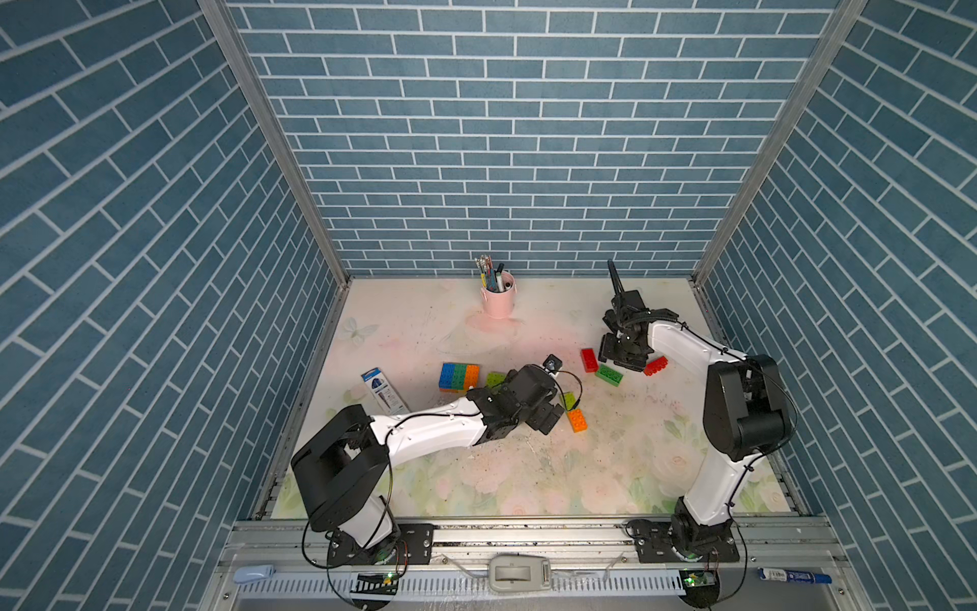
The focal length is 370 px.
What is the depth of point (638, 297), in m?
0.807
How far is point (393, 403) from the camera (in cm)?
93.4
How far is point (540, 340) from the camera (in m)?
1.077
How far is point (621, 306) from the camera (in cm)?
79.7
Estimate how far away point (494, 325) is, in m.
1.103
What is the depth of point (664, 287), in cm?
122.9
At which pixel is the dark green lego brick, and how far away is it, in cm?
(460, 370), 96.9 cm
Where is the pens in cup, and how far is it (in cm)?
(490, 278), 103.6 cm
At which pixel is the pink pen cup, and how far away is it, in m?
(499, 305), 1.077 m
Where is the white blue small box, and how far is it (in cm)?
(384, 392), 95.3 cm
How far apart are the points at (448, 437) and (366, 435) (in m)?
0.117
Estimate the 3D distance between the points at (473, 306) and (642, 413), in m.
0.565
